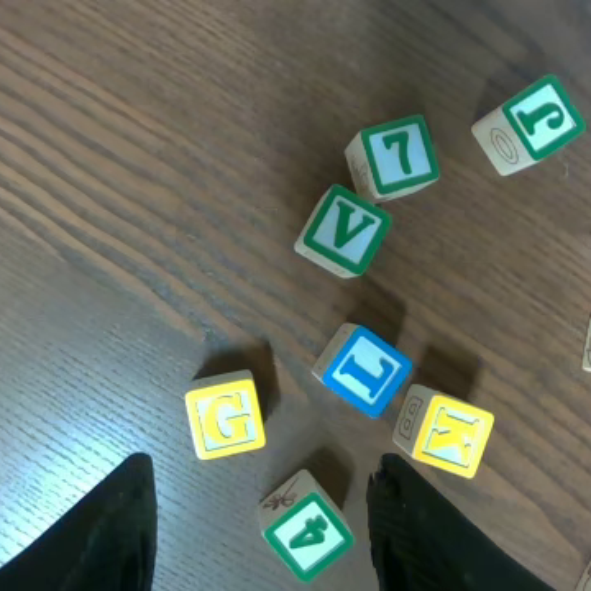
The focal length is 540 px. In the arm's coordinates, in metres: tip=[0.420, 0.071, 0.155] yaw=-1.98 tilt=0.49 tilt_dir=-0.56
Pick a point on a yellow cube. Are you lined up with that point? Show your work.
Yellow cube: at (224, 409)
Going straight down, the gripper lands at: (231, 384)
Offset right in the image ~ -0.003 m
Offset up in the image ~ -0.011 m
Image right, in the arm's axes = (cos(yaw), sin(yaw)) = (cos(-1.98), sin(-1.98)) = (-0.398, -0.917)
Image up, in the arm's axes = (-sin(yaw), cos(yaw)) = (0.917, -0.398)
Move = offset right * image right + offset up * image up = -0.003 * (-0.398, -0.917) + (-0.011) * (0.917, -0.398) = (-0.009, 0.007) m
Goal = tip + move = (0.420, 0.071) + (-0.009, 0.007) = (0.411, 0.078) m
Length of the move = sqrt((-0.009)**2 + 0.007**2) = 0.011 m
Lined up (within 0.02 m)? 0.011 < 0.02, so yes
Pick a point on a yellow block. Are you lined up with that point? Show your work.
Yellow block: at (457, 426)
Going straight down, the gripper lands at: (231, 384)
Offset right in the image ~ 0.098 m
Offset up in the image ~ -0.018 m
Image right, in the arm's axes = (cos(yaw), sin(yaw)) = (cos(-1.98), sin(-1.98)) = (-0.398, -0.917)
Image up, in the arm's axes = (-sin(yaw), cos(yaw)) = (0.917, -0.398)
Move = offset right * image right + offset up * image up = 0.098 * (-0.398, -0.917) + (-0.018) * (0.917, -0.398) = (-0.056, -0.083) m
Goal = tip + move = (0.420, 0.071) + (-0.056, -0.083) = (0.364, -0.012) m
Length of the move = sqrt((-0.056)**2 + (-0.083)**2) = 0.100 m
Lined up (within 0.02 m)? 0.100 >= 0.02, so no
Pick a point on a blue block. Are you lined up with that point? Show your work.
Blue block: at (370, 370)
Going straight down, the gripper lands at: (231, 384)
Offset right in the image ~ 0.059 m
Offset up in the image ~ 0.006 m
Image right, in the arm's axes = (cos(yaw), sin(yaw)) = (cos(-1.98), sin(-1.98)) = (-0.398, -0.917)
Image up, in the arm's axes = (-sin(yaw), cos(yaw)) = (0.917, -0.398)
Move = offset right * image right + offset up * image up = 0.059 * (-0.398, -0.917) + 0.006 * (0.917, -0.398) = (-0.018, -0.056) m
Goal = tip + move = (0.420, 0.071) + (-0.018, -0.056) = (0.402, 0.015) m
Length of the move = sqrt((-0.018)**2 + (-0.056)**2) = 0.059 m
Lined up (within 0.02 m)? 0.059 >= 0.02, so no
